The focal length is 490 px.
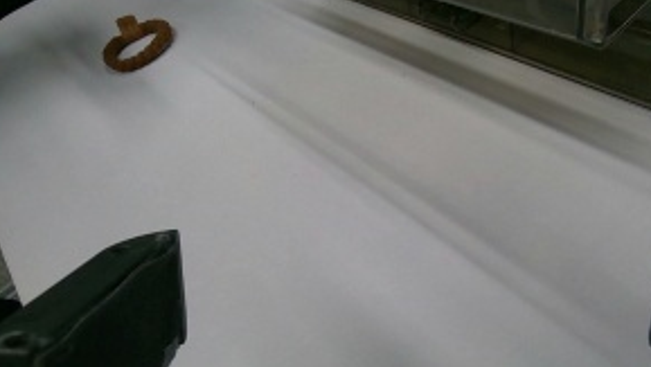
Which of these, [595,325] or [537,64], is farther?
[537,64]

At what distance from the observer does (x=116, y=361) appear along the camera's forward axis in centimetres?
7.0

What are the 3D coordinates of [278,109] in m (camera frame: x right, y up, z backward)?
(-0.025, 0.040, -0.270)

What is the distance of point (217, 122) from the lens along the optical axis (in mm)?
279

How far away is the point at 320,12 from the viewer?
0.322 metres

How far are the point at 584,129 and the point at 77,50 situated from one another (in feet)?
1.217

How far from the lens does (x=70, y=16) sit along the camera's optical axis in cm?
45.0

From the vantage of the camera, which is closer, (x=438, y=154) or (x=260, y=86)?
(x=438, y=154)

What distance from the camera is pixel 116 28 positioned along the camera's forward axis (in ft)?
1.330

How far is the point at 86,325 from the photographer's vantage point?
2.55 inches

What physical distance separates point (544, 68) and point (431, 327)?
0.452 feet

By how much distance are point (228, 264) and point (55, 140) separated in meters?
0.181

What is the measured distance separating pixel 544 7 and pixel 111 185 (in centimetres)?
22.9

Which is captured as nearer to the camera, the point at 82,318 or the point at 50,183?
the point at 82,318

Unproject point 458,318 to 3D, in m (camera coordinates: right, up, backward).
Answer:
(0.045, -0.046, -0.161)

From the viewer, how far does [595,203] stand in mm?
172

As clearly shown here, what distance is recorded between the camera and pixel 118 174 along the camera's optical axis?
0.277 m

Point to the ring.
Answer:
(136, 43)
